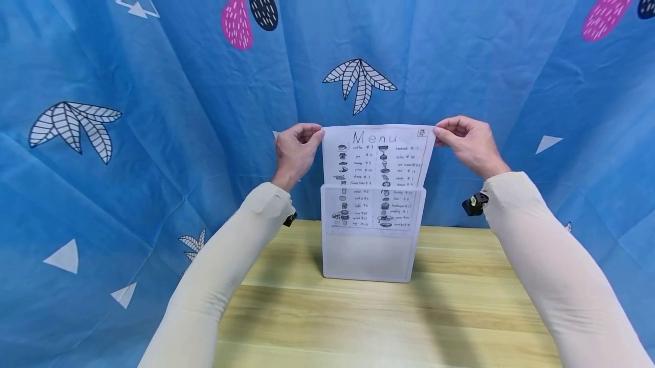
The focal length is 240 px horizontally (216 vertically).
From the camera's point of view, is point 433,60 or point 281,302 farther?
point 281,302

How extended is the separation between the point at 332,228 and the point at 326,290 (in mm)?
193

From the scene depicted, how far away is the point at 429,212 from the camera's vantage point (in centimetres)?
76.0

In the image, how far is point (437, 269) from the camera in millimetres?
674

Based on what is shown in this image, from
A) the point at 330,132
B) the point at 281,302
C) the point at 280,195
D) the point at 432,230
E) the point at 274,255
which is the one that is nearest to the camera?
the point at 280,195

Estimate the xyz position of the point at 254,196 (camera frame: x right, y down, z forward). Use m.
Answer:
(-0.116, 0.021, 0.358)

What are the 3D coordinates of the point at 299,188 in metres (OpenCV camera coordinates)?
(-0.096, 0.015, 0.714)

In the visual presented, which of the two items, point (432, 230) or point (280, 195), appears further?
point (432, 230)

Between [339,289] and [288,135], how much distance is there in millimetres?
467

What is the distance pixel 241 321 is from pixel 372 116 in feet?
2.024

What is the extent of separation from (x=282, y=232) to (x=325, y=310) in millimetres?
299

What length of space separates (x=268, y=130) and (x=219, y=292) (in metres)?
0.432

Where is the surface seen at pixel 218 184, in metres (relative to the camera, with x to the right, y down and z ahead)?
(-0.348, 0.003, 0.741)

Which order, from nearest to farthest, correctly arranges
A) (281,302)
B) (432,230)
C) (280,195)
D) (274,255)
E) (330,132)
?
(280,195) → (330,132) → (281,302) → (274,255) → (432,230)

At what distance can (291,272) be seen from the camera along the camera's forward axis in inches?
26.30

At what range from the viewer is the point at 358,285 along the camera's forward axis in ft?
2.084

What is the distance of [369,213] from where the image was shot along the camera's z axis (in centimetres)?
55.6

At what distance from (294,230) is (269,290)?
0.217 metres

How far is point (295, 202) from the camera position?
756 millimetres

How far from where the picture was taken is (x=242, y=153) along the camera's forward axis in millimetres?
671

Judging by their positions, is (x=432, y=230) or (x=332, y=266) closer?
(x=332, y=266)

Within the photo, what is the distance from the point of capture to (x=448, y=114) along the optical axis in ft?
1.698

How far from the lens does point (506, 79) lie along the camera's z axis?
460 mm
